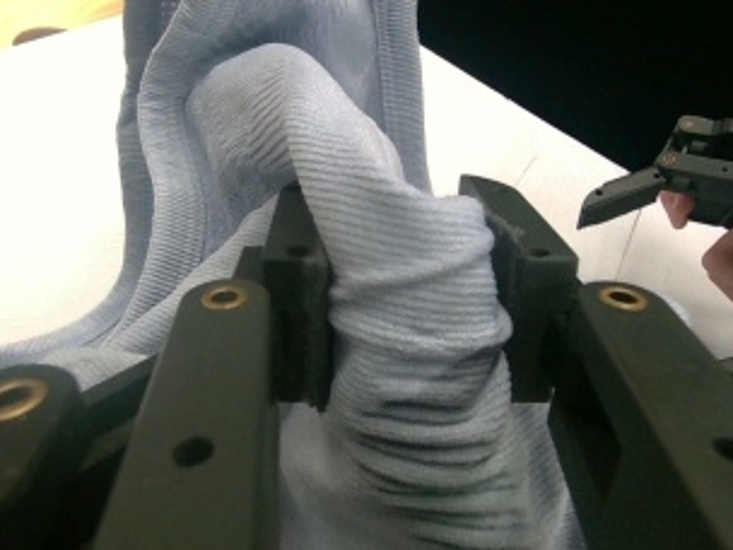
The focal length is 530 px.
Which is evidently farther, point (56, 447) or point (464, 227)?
point (464, 227)

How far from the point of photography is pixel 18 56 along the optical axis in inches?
12.28

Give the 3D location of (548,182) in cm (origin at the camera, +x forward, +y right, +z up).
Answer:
(40.6, 14.1, 7.2)

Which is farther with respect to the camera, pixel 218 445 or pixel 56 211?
pixel 56 211

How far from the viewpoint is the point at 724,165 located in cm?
24.0

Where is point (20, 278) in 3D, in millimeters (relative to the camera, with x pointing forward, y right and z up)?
(229, -154, -2)

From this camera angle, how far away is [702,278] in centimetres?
38.8

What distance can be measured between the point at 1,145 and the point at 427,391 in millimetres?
286

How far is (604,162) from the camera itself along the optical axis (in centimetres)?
44.7

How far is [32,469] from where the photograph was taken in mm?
52

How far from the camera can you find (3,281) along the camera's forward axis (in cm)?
22.6

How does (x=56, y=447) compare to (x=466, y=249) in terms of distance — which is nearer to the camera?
(x=56, y=447)

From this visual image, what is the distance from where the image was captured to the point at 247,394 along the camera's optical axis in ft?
0.20

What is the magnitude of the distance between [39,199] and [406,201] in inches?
9.58

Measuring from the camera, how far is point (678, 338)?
0.236ft

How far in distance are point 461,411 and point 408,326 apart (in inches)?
0.68

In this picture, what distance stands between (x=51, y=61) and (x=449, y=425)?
13.75 inches

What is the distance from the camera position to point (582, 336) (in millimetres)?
76

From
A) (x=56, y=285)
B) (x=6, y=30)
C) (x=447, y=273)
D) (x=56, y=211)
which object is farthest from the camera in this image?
(x=6, y=30)

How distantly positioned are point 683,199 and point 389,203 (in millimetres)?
223

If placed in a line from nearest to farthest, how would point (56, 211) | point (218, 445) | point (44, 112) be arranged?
1. point (218, 445)
2. point (56, 211)
3. point (44, 112)

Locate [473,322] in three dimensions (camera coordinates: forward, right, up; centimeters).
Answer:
(8.5, 1.7, -0.8)
